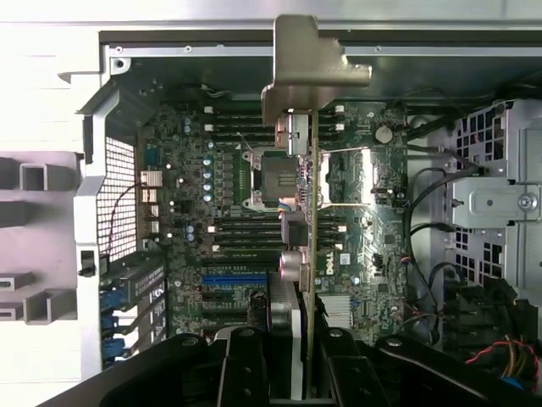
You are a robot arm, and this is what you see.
depth reading for the processor socket seen at (271, 179): 0.388 m
closer one (the gpu seen at (295, 229), point (90, 94)): the gpu seen at (295, 229)
point (423, 95) depth: 0.368 m
Euclidean the processor socket seen at (271, 179)–the gpu seen at (295, 229): 0.259 m
nearest pick (point (461, 203), point (256, 374)): point (256, 374)
point (81, 244) or point (269, 236) farther away: point (269, 236)
point (134, 178) observed depth: 0.349 m
